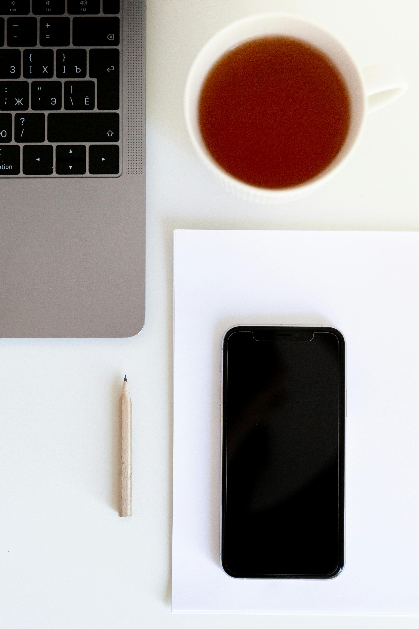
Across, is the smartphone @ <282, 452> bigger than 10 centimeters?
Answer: No
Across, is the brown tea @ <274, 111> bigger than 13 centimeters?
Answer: No
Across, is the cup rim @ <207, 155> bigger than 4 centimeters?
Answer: Yes
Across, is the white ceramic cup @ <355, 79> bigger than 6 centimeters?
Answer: Yes
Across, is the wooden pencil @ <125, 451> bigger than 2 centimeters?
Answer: No
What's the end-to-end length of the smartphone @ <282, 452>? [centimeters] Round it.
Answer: 15 centimeters
